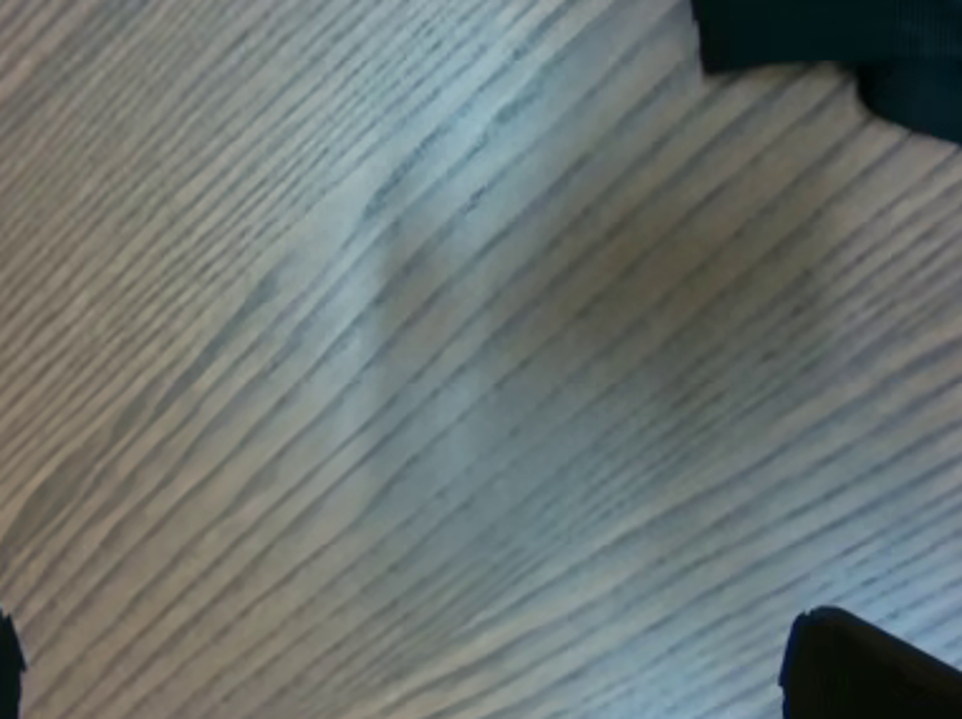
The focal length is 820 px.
Could you tell me how far to the left or right the black T-shirt seen at (935,1) is from the fingers (millimeters)?

Around 117 millimetres right.

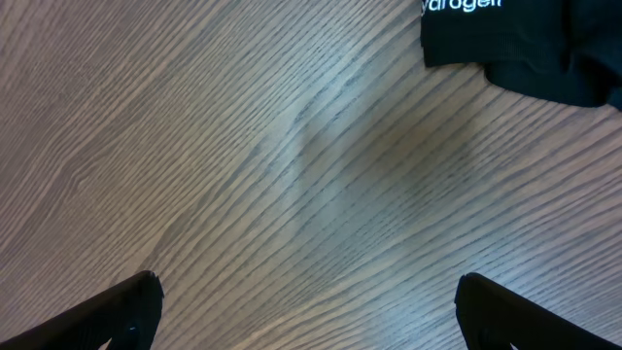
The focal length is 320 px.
Could you tell me how far to the left or right the black T-shirt seen at (515,39) is from the fingers (millimeters)?

Around 117 millimetres right.

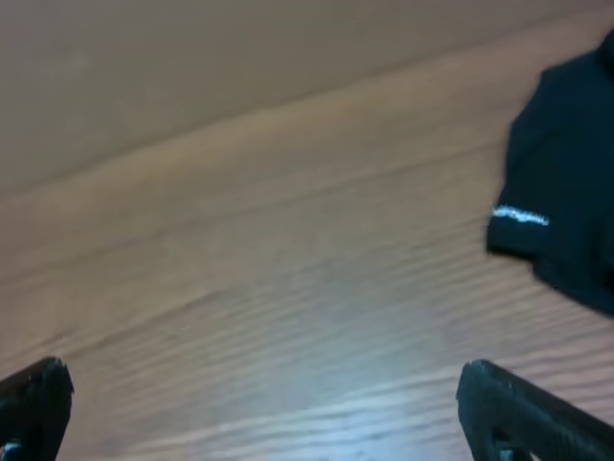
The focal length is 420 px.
Could you tell me how far to the left or right the black T-shirt seen at (594,192) is from the fingers (millimeters)?

Around 273 millimetres right.

